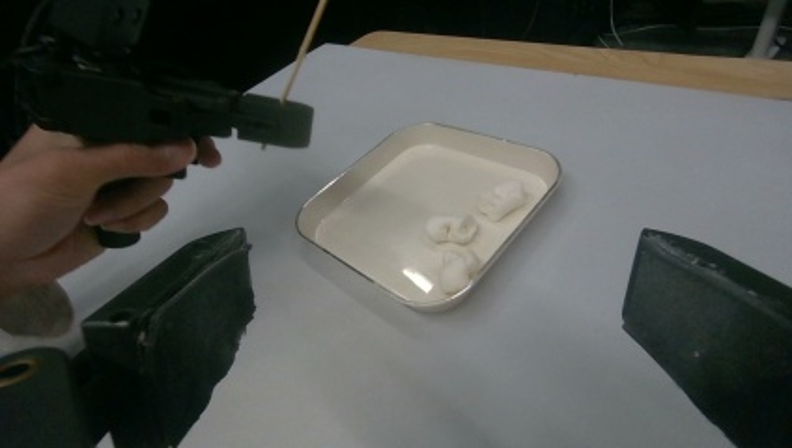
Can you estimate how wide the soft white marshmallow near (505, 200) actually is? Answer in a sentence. Width-wise, the soft white marshmallow near (505, 200) comes in at 2.0 cm.
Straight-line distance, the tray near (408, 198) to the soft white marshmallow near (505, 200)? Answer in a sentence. The straight-line distance between the tray near (408, 198) and the soft white marshmallow near (505, 200) is 7.6 cm.
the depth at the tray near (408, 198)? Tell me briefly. The depth of the tray near (408, 198) is 31.0 cm.
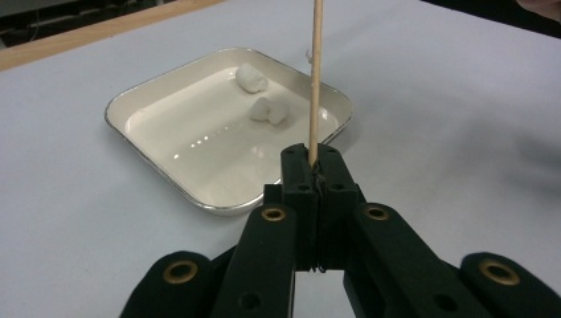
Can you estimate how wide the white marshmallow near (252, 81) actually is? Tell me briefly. Width-wise, the white marshmallow near (252, 81) comes in at 2.1 cm.
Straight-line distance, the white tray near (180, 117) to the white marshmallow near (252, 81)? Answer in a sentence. The straight-line distance between the white tray near (180, 117) and the white marshmallow near (252, 81) is 7.0 cm.
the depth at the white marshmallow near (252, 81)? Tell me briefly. The depth of the white marshmallow near (252, 81) is 25.9 cm.
